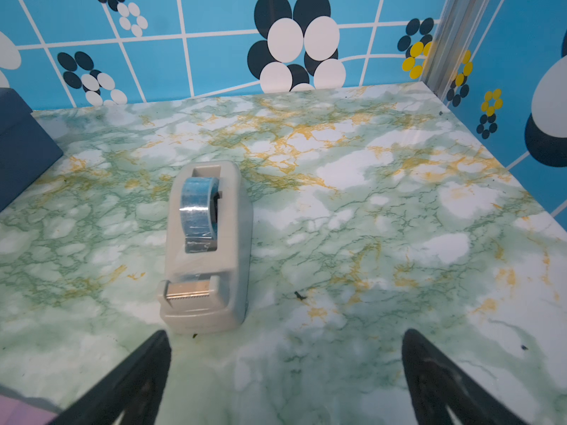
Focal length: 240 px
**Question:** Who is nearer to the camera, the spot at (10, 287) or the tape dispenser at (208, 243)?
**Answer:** The tape dispenser at (208, 243)

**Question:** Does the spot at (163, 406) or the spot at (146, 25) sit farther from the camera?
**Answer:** The spot at (146, 25)

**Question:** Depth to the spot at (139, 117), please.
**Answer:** 344 millimetres

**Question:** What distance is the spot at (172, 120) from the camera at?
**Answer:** 334 millimetres

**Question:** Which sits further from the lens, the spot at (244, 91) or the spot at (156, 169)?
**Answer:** The spot at (244, 91)

